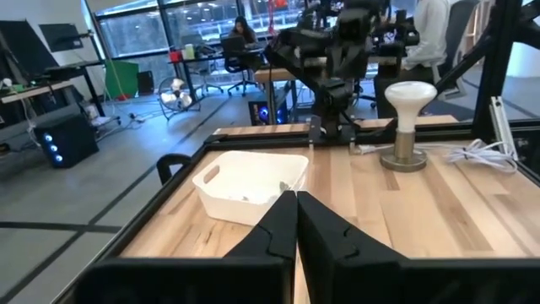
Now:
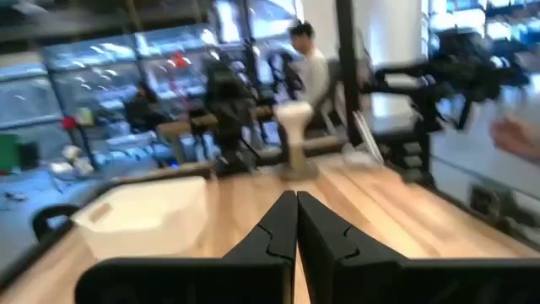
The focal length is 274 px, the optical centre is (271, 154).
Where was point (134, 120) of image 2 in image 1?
[230, 58]
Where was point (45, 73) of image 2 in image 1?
[156, 5]
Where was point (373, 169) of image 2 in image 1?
[502, 172]
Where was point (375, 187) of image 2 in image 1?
[503, 200]
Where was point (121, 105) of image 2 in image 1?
[218, 40]
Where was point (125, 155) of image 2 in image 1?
[219, 91]
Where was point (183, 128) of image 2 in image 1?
[279, 75]
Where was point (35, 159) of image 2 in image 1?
[149, 87]
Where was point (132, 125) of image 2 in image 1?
[228, 63]
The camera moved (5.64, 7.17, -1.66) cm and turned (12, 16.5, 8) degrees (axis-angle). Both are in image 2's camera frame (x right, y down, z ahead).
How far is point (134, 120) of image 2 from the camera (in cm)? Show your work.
Match in image 1: (230, 58)
Lens distortion: small
Without the rotation = (230, 58) rotated by (-12, -16.5, -8) degrees = (137, 126)
Parallax in y = 126 − 120 = 6 px, too small to triangulate
Depth ≈ 390.2 cm
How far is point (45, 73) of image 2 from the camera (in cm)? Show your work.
Match in image 1: (156, 5)
Lens distortion: small
Without the rotation = (156, 5) rotated by (-12, -16.5, -8) degrees = (44, 77)
Parallax in y = 77 − 73 = 4 px, too small to triangulate
Depth ≈ 400.6 cm
